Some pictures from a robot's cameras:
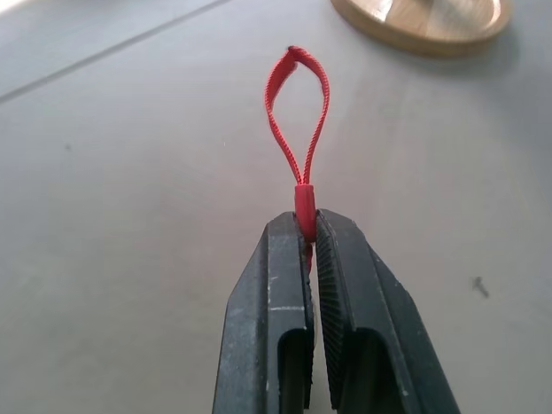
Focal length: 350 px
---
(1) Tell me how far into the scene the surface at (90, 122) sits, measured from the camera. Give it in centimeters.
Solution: 16.3 cm
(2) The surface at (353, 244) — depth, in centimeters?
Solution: 7.6 cm
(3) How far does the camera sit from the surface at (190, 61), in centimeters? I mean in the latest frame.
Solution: 19.1 cm
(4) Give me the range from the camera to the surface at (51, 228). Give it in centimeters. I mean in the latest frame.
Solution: 13.5 cm
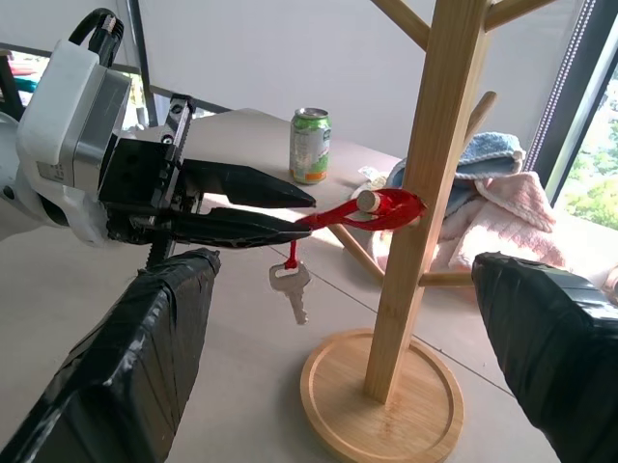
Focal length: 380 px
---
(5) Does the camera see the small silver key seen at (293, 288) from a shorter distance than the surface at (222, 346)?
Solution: yes
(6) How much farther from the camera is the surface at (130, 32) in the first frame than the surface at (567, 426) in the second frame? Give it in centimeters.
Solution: 13.1 cm
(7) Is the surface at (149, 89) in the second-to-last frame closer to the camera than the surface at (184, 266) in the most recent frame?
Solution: no
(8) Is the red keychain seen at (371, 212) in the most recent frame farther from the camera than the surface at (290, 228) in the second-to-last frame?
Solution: yes
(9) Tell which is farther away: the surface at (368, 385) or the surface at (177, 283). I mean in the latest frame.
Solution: the surface at (368, 385)
